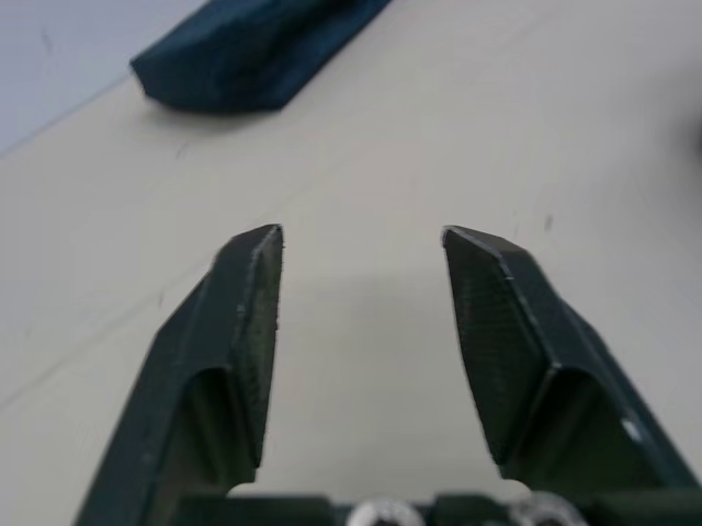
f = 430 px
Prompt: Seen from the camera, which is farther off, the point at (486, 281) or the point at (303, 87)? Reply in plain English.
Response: The point at (303, 87) is farther.

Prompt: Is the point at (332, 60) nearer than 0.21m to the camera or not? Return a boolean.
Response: False

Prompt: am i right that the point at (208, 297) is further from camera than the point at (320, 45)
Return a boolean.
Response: False

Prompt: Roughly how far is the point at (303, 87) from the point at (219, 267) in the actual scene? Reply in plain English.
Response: 0.302m or so.

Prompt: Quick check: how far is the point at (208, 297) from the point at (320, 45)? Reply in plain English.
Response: Close to 0.305m.

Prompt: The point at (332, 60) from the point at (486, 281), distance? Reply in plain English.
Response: Best guess: 0.344m.

